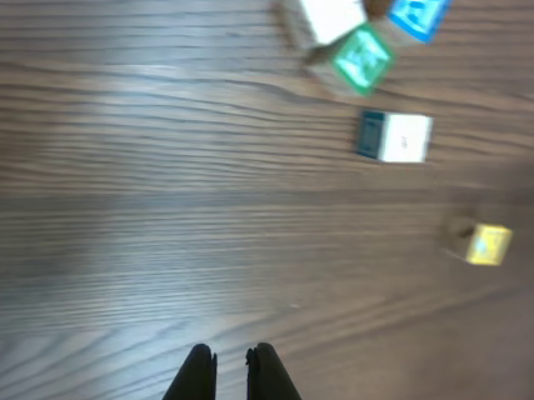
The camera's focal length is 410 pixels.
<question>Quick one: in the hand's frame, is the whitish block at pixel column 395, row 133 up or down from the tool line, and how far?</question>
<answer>Up: 0.012 m.</answer>
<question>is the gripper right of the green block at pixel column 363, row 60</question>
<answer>No.</answer>
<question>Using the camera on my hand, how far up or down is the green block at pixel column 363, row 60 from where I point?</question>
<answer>Up: 0.054 m.</answer>
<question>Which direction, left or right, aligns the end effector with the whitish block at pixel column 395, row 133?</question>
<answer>Right.</answer>
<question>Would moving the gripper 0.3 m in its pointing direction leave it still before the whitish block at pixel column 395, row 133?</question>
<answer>No.</answer>
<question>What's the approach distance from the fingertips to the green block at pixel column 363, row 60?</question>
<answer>About 0.174 m.</answer>
